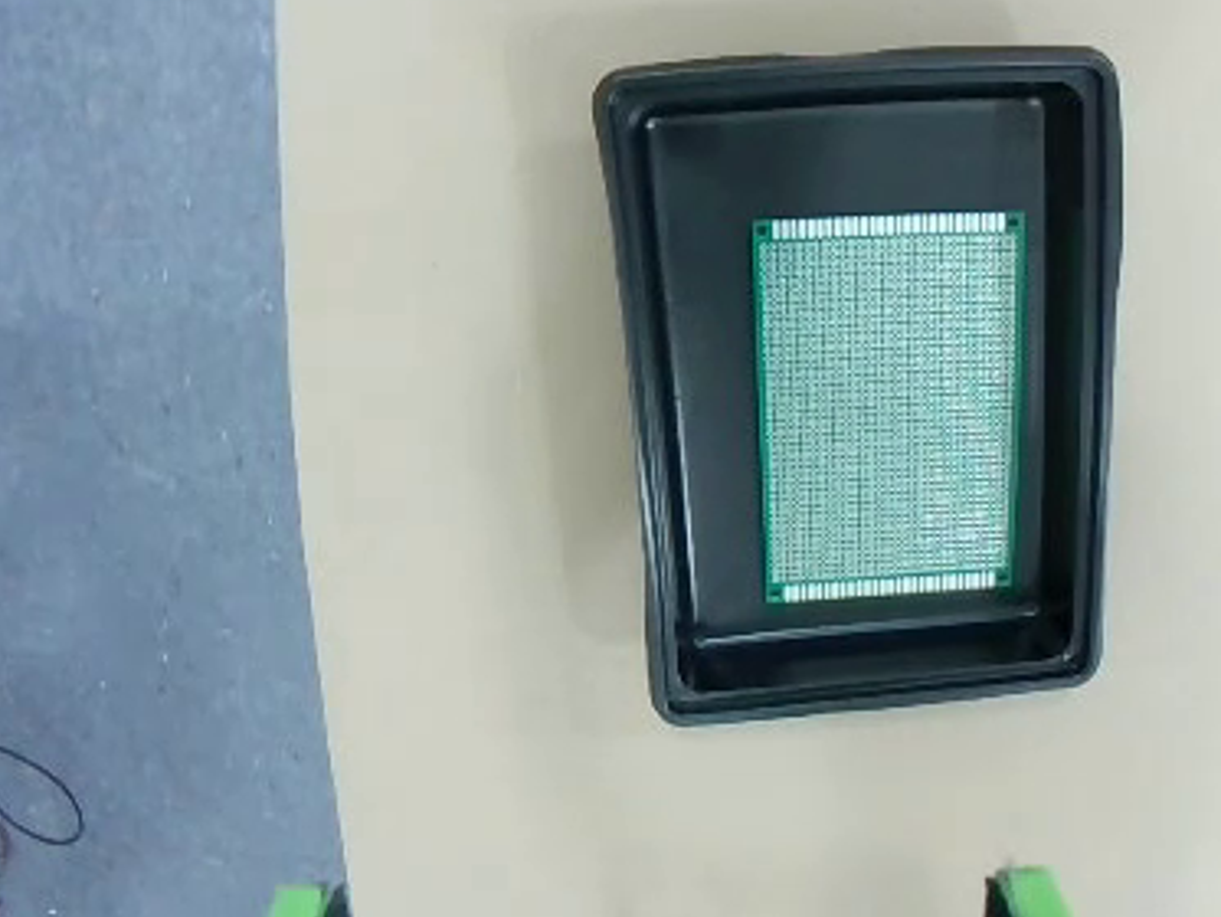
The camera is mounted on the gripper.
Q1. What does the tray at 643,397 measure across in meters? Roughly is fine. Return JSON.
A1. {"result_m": 0.13}

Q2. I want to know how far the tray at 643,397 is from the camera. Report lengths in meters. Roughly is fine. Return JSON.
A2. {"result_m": 0.31}

